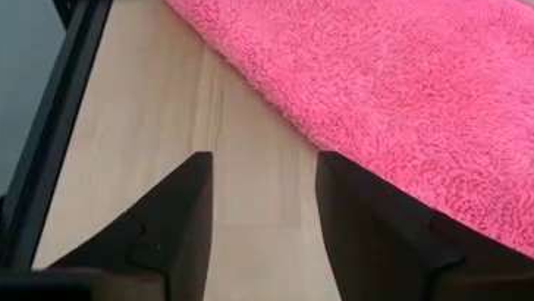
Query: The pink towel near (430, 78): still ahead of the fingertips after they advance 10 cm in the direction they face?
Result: Yes
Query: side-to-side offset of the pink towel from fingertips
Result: About 8.9 cm to the right, I think.
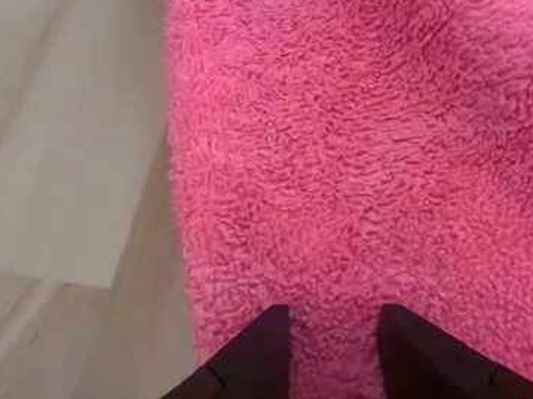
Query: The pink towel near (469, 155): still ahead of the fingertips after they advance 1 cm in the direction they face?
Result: Yes
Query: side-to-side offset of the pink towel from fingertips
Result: About 3.7 cm to the right, I think.
